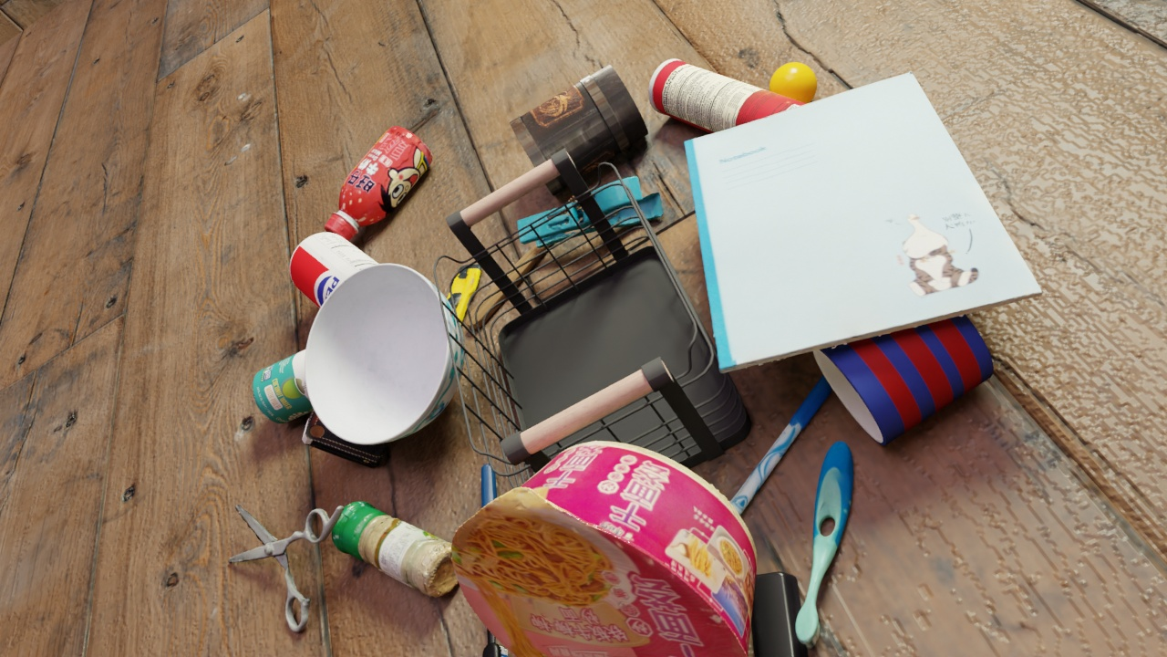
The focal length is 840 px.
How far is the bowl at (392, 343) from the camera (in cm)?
68.8
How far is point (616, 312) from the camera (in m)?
0.542
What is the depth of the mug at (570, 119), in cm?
80.7
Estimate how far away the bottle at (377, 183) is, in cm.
91.0
